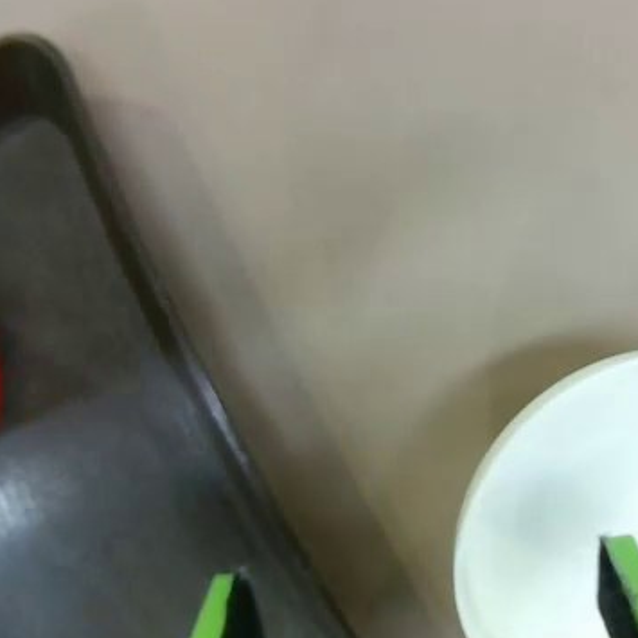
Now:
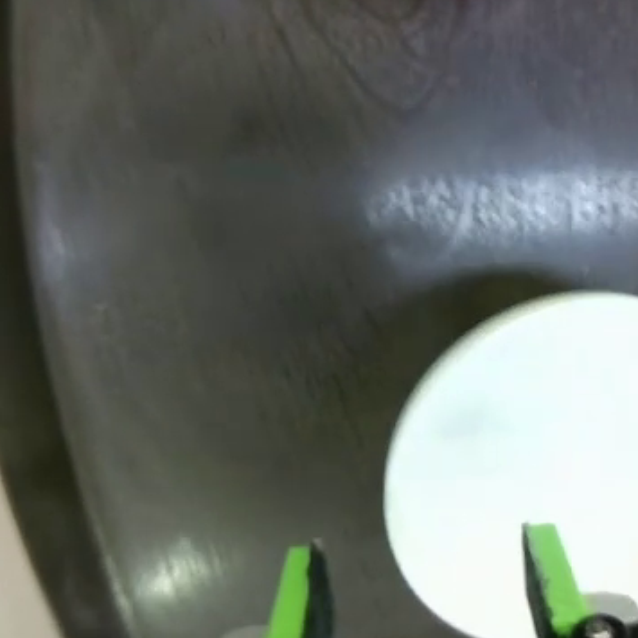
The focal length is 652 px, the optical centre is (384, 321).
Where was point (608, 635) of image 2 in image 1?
on the gripper
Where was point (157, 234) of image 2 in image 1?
out of view
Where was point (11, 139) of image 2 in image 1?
out of view
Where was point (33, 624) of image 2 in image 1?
out of view
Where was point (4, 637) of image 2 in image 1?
out of view
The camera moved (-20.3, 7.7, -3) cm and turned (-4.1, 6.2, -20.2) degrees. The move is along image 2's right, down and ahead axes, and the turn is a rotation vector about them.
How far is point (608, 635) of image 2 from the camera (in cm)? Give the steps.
Same point in image 1: it moves with the camera, so can't triangulate
Depth ≈ 8.8 cm
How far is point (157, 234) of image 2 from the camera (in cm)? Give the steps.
Same point in image 1: out of view, so can't triangulate
Depth ≈ 19.7 cm
